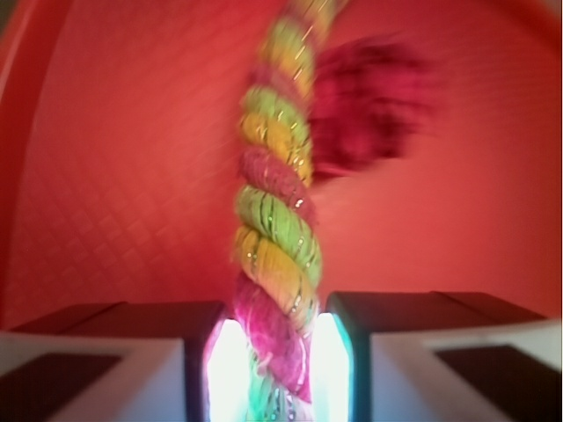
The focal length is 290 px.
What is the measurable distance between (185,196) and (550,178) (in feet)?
0.632

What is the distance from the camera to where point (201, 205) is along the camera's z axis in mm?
118

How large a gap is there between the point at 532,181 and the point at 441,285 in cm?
7.8

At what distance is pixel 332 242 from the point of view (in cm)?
12.6

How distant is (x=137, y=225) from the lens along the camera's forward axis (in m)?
0.115

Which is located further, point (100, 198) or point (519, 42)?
point (519, 42)

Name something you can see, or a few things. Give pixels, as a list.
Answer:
- dark red ruffled ball (374,105)

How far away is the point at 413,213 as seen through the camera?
0.432ft

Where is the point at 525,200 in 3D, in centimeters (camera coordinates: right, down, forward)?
(13.6, -0.8, 14.2)

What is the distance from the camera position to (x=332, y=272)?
12.7 centimetres

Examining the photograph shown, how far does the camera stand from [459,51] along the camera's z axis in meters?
0.133

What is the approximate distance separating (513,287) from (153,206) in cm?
18.3

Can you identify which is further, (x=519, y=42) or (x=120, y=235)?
(x=519, y=42)

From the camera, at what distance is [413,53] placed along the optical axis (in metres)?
0.129

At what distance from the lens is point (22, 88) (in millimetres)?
104

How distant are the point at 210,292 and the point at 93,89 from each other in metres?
0.095

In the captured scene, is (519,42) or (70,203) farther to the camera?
(519,42)

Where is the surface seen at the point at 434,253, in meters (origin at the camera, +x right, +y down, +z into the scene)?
(0.079, 0.018, 0.134)
